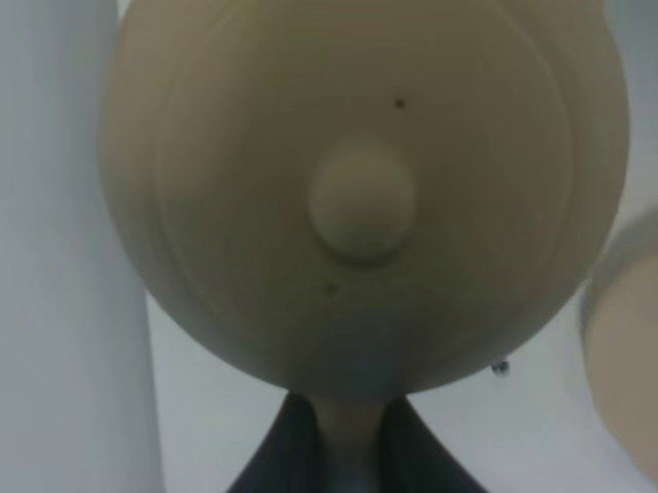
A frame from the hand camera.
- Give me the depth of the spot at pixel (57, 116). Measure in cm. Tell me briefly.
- Close to 27.2 cm.
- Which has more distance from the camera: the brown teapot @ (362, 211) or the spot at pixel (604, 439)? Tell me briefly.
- The spot at pixel (604, 439) is further away.
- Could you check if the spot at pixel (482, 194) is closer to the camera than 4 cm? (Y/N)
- N.
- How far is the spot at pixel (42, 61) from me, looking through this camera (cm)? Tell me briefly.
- It's 27.0 cm away.
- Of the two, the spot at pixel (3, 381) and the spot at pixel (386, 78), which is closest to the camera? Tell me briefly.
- It's the spot at pixel (386, 78).
